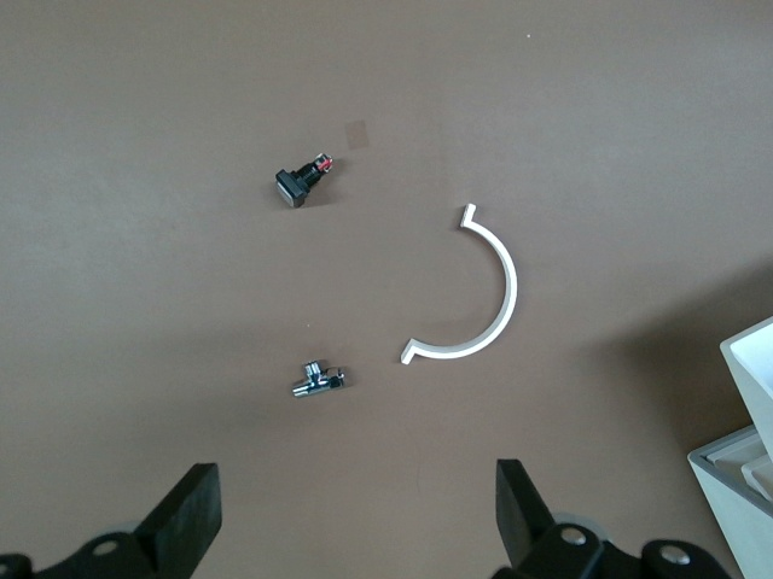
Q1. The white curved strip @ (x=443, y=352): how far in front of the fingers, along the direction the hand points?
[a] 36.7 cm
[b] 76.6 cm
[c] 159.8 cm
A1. a

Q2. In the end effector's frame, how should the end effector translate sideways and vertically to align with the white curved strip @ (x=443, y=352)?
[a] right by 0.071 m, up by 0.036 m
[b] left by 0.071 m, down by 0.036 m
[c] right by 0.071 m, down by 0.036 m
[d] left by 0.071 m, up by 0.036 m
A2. c

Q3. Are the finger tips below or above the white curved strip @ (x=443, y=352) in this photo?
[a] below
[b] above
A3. a

